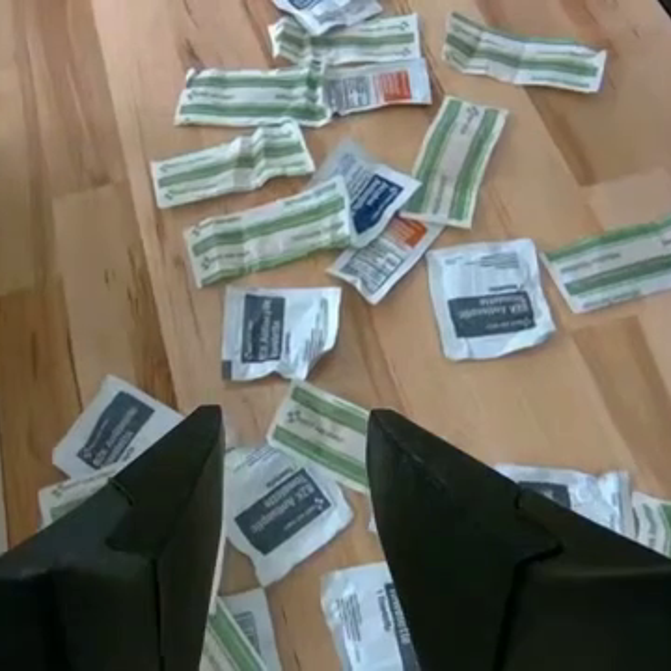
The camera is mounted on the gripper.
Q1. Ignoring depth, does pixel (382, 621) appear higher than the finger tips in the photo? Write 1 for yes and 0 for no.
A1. 0

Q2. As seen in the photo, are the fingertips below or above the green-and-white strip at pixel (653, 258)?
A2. below

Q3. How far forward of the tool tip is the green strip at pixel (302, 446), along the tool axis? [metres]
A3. 0.134

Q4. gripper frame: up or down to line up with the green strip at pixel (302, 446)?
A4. down

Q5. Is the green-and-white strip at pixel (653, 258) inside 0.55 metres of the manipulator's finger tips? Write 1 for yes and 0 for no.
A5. 1

